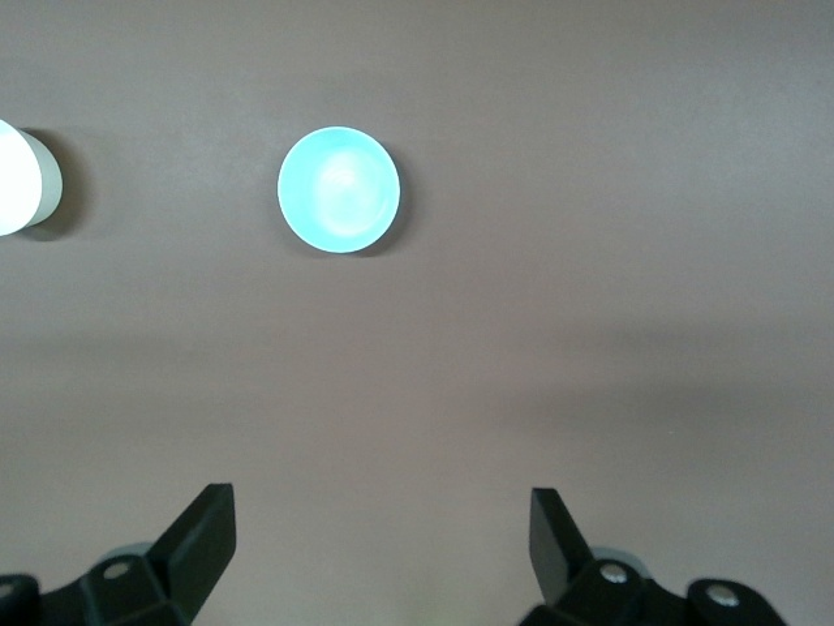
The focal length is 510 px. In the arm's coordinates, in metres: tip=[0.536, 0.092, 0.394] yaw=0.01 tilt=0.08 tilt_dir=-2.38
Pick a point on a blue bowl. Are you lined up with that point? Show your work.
Blue bowl: at (339, 189)
Going straight down, the gripper lands at: (427, 310)
Offset right in the picture ≈ -0.089 m
Offset up in the picture ≈ 0.128 m
Picture right, in the arm's axes = (cos(yaw), sin(yaw)) = (cos(0.01), sin(0.01)) = (1.000, 0.010)
Picture up, in the arm's axes = (-sin(yaw), cos(yaw)) = (-0.010, 1.000)
Move = offset right · picture right + offset up · picture up = -0.089 · (1.000, 0.010) + 0.128 · (-0.010, 1.000) = (-0.090, 0.127) m
Goal = tip + move = (0.536, 0.092) + (-0.090, 0.127) = (0.446, 0.219) m
Distance to move = √((-0.090)² + 0.127²) = 0.156 m
Lined up (within 0.02 m)? 0.156 ≥ 0.02, so no
